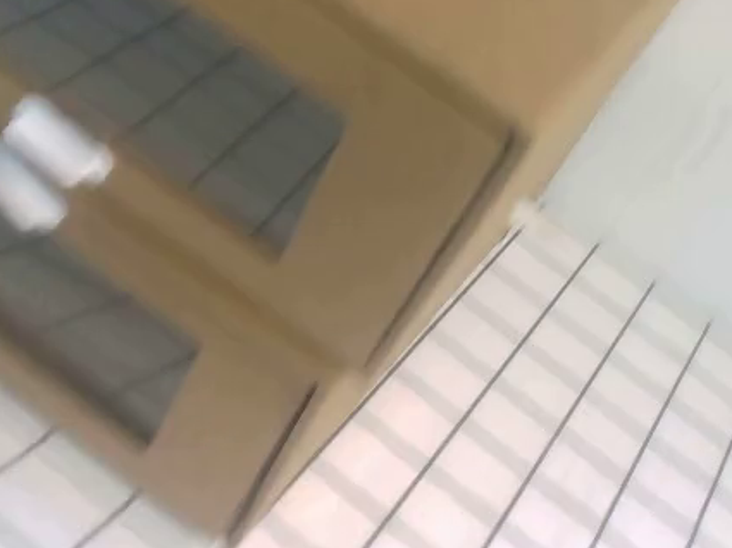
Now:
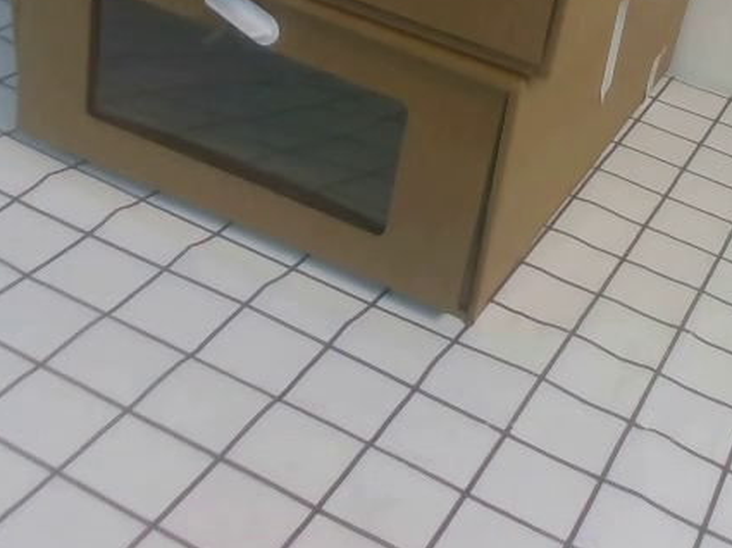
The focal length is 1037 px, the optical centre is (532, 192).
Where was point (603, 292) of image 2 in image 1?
[395, 513]
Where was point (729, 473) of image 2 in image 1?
out of view
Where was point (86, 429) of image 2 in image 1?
out of view
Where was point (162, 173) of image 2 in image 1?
out of view
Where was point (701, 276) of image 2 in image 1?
[505, 501]
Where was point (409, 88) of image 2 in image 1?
[206, 335]
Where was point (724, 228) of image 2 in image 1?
[546, 432]
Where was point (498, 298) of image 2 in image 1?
[273, 515]
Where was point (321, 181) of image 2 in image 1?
[89, 370]
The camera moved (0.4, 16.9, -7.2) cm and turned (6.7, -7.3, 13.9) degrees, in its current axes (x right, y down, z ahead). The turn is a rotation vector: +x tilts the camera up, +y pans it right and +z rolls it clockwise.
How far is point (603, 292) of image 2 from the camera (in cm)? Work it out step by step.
Match in image 1: (395, 513)
Lens distortion: small
Corrected for the turn = (395, 513) rotated by (-6.7, 7.3, -13.9) degrees = (623, 658)
Disparity in y = 658 - 292 = 366 px
Pixels from centre = 658 - 192 = 466 px
Depth = (focal length * move down - pixels from centre * move ahead) / disparity = (1037 * 16.9 - 466 * (-7.2)) / 366 = (17525.3 - (-3355.2)) / 366 = 20880.5 / 366 = 57.1 cm
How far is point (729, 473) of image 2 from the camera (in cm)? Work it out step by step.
Match in image 1: out of view, so can't triangulate
Depth: about 47.9 cm
